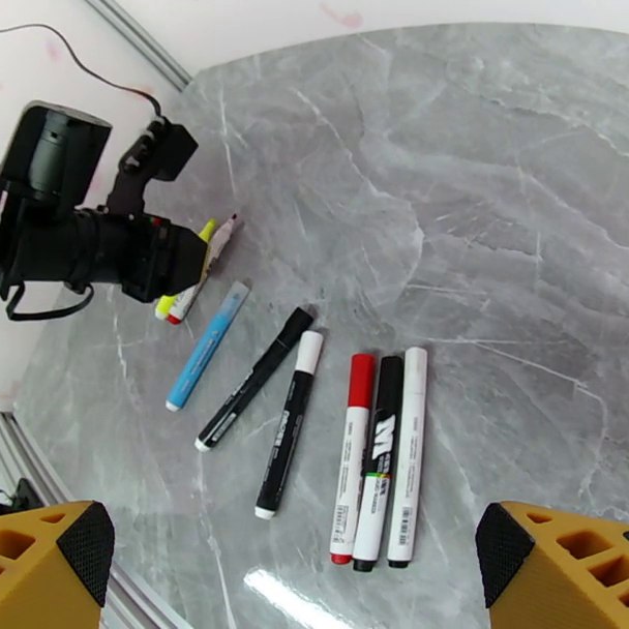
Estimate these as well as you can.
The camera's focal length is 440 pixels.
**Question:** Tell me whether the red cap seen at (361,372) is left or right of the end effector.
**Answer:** I'd say right.

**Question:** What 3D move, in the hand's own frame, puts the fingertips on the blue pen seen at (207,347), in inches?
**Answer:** Move 3in left, 5in down and 11in forward.

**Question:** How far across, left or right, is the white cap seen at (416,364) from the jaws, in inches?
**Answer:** About 3in right, I think.

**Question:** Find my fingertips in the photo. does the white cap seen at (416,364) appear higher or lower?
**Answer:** In the photo, the white cap seen at (416,364) appears higher than the fingertips.

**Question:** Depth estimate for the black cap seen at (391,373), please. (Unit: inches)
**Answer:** Estimated at 11in.

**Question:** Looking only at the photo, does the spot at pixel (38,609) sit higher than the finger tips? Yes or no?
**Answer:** No.

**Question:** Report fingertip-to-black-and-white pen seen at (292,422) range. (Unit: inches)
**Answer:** Looks like 9in.

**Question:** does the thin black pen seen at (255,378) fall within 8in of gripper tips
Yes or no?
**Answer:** No

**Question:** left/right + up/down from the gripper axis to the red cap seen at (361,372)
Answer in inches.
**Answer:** You'd move 2in right and 3in down.

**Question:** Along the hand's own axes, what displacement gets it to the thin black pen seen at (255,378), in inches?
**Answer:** Move 1in left, 5in down and 9in forward.

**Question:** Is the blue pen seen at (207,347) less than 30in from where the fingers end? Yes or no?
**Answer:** Yes

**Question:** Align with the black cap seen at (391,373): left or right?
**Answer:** That's right.

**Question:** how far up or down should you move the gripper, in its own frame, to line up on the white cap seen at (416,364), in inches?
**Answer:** It's 3in down.

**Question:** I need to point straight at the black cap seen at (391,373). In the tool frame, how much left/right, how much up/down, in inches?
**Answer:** The gripper should go 3in right and 3in down.

